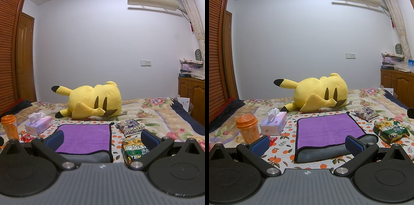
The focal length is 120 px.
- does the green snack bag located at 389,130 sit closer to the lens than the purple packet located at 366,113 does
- Yep.
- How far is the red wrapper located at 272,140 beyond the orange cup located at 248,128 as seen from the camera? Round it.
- The gap is 11 cm.
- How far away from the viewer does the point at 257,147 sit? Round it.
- 11 cm or so.
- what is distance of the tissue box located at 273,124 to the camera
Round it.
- Maybe 49 cm.
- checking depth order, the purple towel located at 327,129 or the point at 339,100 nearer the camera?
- The purple towel located at 327,129 is nearer the lens.
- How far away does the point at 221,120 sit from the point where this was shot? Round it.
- 60 cm.
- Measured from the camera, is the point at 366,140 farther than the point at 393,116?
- Nope.
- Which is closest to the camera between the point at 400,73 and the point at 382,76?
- That's the point at 400,73.
